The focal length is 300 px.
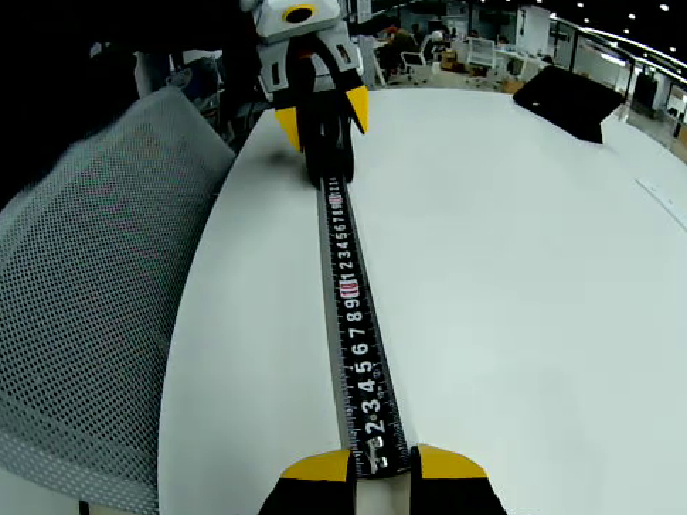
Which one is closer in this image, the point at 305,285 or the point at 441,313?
the point at 441,313

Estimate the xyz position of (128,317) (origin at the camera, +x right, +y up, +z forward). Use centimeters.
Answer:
(-16.2, -3.7, 17.9)

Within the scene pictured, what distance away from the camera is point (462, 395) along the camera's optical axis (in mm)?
128

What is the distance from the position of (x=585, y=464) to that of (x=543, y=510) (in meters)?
0.03

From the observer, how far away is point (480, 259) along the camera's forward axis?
0.623 ft

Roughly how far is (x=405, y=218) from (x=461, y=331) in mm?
105

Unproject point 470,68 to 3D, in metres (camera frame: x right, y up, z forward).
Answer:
(1.587, 2.662, 3.239)

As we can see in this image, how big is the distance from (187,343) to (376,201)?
0.597 feet

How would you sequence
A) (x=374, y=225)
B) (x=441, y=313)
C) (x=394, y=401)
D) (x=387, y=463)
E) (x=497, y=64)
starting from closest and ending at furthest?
1. (x=387, y=463)
2. (x=394, y=401)
3. (x=441, y=313)
4. (x=374, y=225)
5. (x=497, y=64)

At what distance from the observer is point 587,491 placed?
74 millimetres

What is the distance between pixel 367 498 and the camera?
0.10m

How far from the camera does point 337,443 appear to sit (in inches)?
4.74

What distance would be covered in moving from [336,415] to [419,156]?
267mm

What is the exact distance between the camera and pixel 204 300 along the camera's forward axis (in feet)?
0.65

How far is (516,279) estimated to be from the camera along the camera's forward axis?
0.569 ft

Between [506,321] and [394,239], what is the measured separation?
0.10m

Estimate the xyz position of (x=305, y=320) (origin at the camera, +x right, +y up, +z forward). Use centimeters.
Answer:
(-2.3, -3.7, 17.4)

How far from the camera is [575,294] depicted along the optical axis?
15.6cm

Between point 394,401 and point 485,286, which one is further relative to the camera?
point 485,286

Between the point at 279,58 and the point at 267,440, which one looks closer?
the point at 267,440

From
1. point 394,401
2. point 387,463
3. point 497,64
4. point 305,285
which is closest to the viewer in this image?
point 387,463

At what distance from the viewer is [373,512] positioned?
94mm

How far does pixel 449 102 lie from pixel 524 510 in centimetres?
54.5
